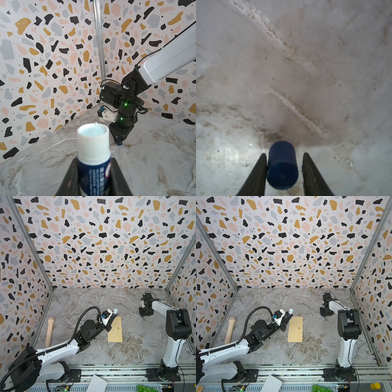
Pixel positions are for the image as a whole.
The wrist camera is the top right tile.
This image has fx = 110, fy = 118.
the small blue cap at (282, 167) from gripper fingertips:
0.011m.
